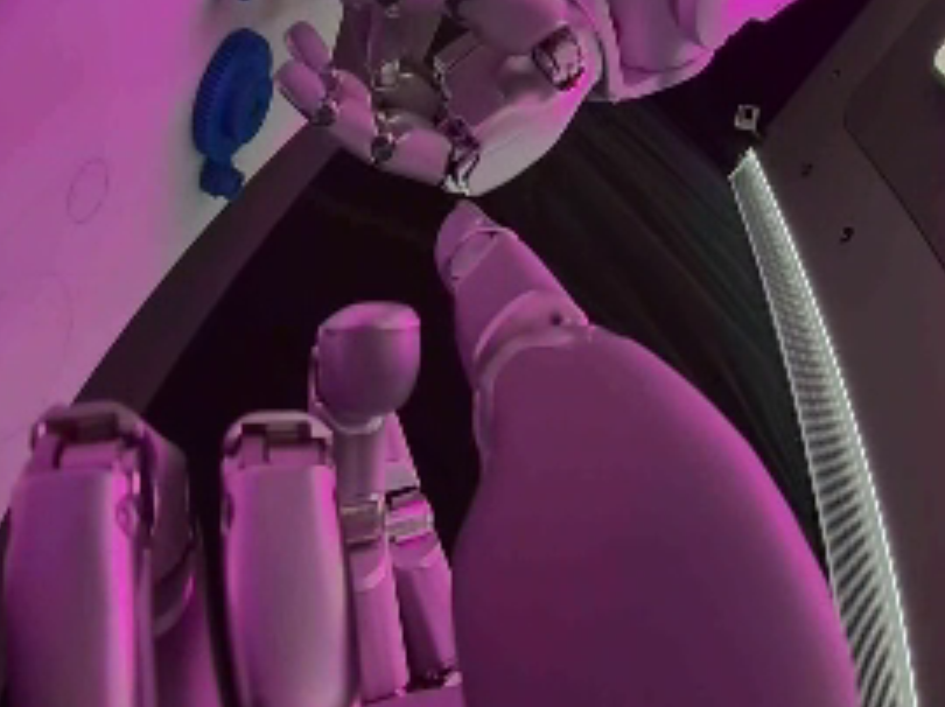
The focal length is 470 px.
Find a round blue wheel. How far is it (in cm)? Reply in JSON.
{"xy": [229, 103], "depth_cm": 20.7}
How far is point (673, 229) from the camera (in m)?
1.711
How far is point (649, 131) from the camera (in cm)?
204.4
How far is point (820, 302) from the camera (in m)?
1.845
